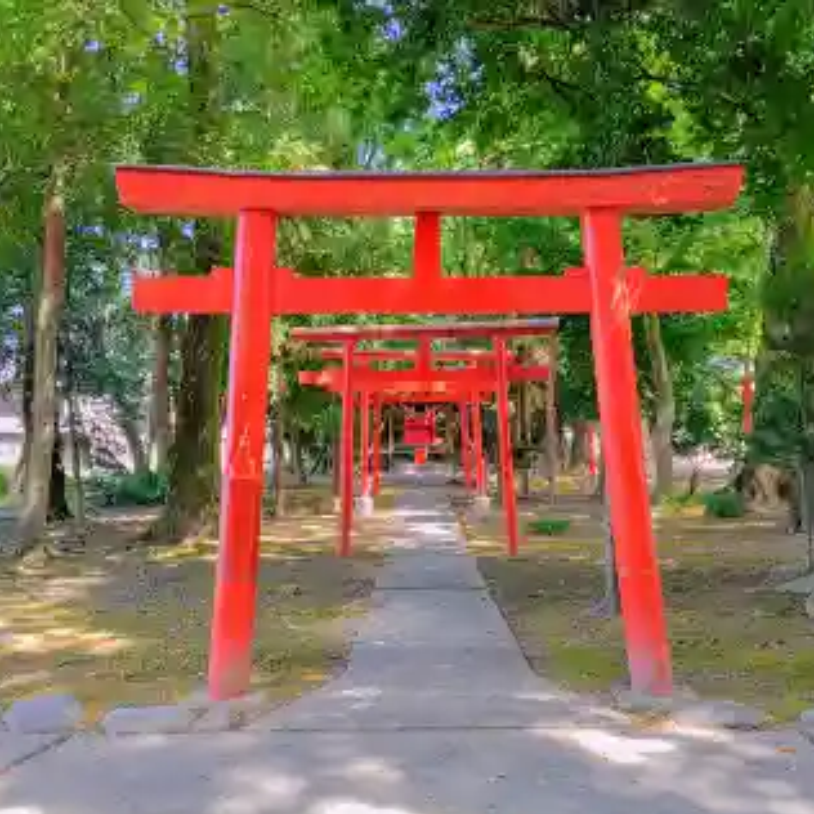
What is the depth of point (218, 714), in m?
5.54
